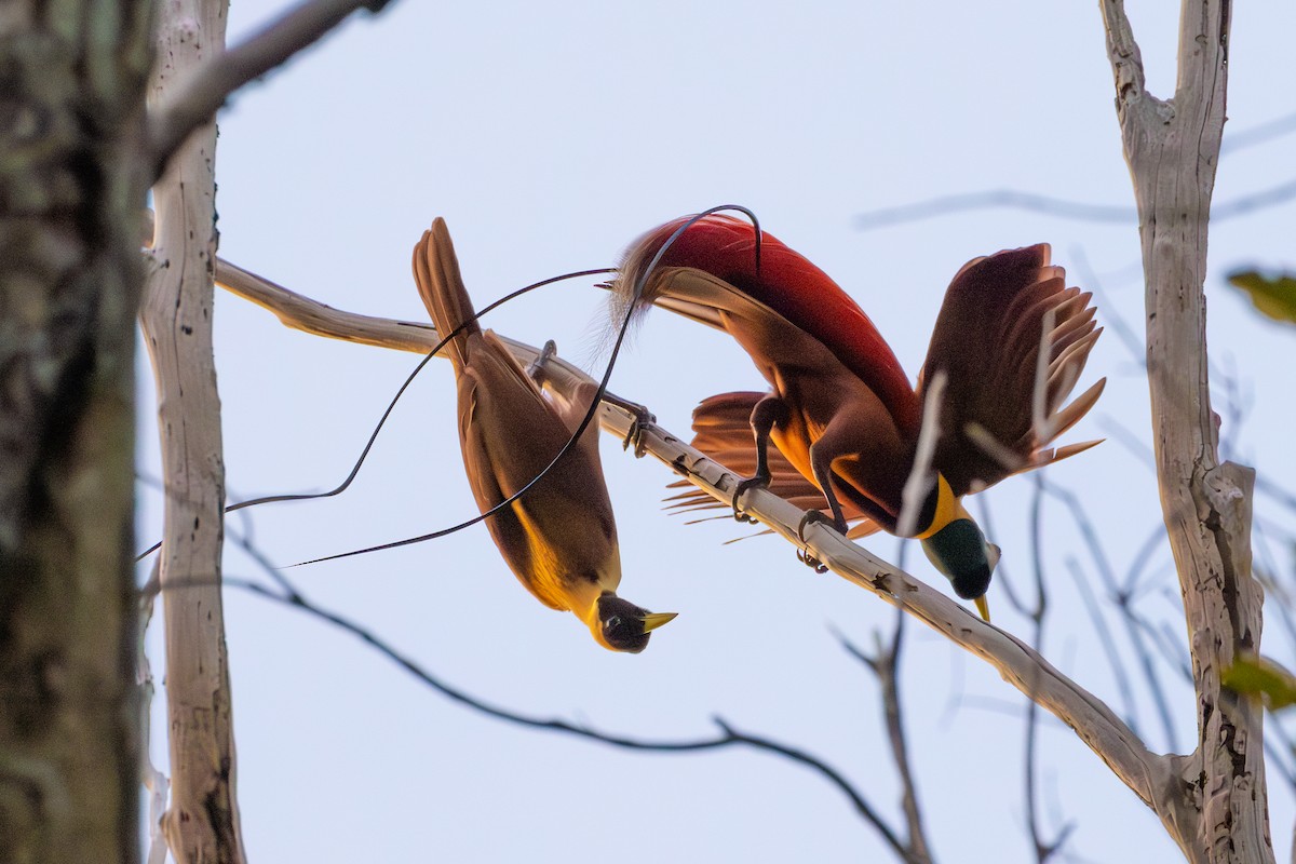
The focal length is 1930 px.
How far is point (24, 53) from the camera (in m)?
0.594
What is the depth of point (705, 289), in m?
1.181
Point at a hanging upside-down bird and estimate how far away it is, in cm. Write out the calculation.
Pixel: (869, 387)
Edge pixels: (617, 297), (1083, 448)
Size in the image = sqrt((1083 - 617)^2 + (448 - 297)^2) = 490 px
Physical size: about 30.8 cm
Depth = focal length * physical size / size in the image = 1930 * 30.8 / 490 = 121.3 cm
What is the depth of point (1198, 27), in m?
0.952
